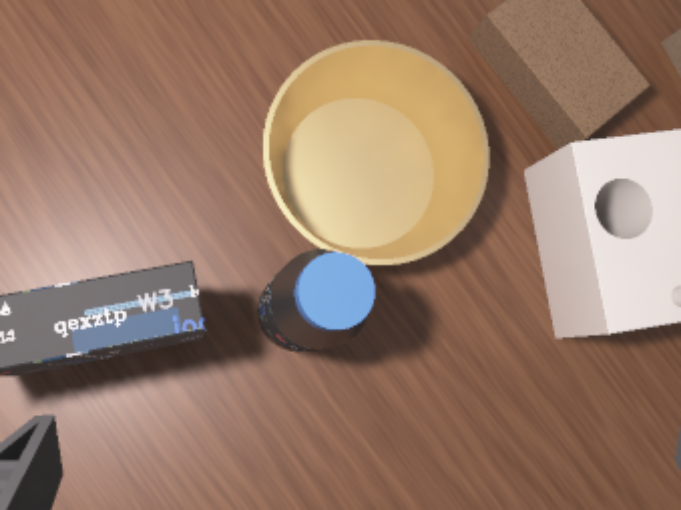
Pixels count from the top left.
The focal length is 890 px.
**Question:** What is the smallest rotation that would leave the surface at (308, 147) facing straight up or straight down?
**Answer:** approximately 0 degrees

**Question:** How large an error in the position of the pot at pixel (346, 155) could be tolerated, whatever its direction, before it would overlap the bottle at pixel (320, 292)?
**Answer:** approximately 0.4cm

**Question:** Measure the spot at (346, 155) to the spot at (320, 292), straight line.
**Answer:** approximately 15.1cm

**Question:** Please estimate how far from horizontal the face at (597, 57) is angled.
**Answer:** approximately 0 degrees

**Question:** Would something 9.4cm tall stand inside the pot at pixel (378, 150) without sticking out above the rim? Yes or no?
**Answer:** no

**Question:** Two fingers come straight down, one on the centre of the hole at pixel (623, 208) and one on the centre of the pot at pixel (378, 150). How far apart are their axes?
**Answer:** approximately 12.4cm

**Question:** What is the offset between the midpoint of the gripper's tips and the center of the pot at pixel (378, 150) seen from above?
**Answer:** approximately 12.8cm

